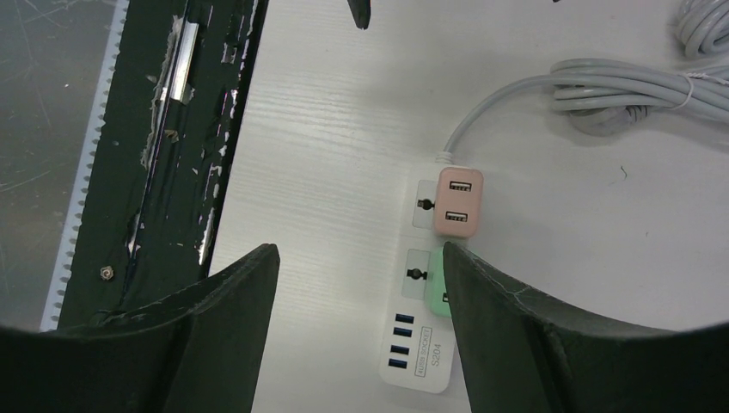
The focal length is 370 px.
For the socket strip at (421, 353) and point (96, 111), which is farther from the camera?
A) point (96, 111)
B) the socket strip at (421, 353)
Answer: A) point (96, 111)
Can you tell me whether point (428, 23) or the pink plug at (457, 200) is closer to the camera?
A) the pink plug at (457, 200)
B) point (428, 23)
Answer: A) the pink plug at (457, 200)
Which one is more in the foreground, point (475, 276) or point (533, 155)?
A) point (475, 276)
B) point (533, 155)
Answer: A) point (475, 276)
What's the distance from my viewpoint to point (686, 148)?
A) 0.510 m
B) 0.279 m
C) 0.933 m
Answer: B) 0.279 m
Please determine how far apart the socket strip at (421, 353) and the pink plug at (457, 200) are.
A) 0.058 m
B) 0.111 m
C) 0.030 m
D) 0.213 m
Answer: B) 0.111 m
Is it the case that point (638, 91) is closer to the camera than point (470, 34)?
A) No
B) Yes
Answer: B) Yes
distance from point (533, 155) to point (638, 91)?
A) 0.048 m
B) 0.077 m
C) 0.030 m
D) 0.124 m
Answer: B) 0.077 m
